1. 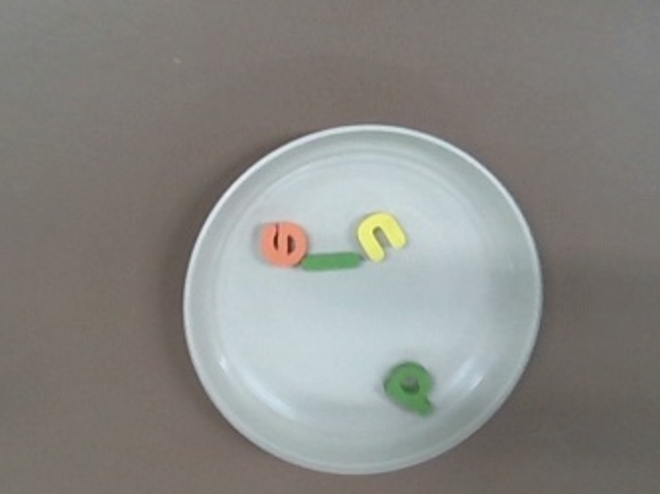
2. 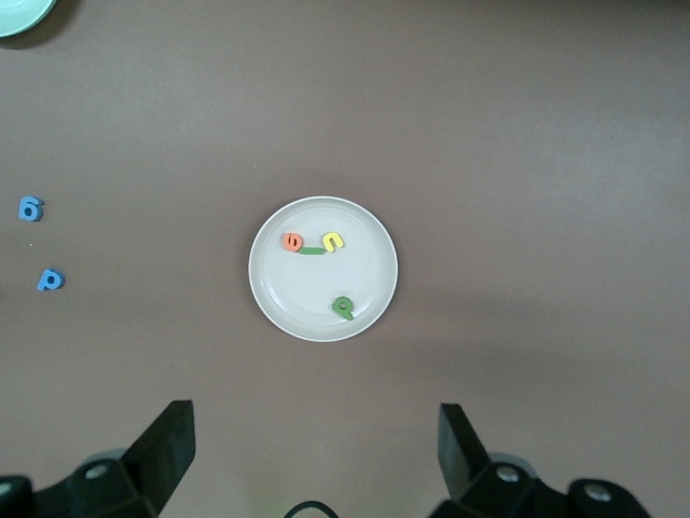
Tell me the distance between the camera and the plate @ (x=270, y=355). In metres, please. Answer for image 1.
0.446
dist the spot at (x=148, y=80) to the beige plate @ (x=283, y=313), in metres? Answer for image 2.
0.352
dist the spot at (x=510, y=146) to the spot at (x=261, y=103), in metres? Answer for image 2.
0.334
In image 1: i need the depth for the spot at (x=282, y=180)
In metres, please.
0.423
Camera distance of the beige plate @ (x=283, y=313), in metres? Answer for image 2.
0.586
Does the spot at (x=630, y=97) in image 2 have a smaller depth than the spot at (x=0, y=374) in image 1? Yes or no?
no
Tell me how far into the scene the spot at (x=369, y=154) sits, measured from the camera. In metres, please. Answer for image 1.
0.422
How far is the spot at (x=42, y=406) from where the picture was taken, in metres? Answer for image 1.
0.443
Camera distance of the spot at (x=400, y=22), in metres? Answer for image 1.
0.420
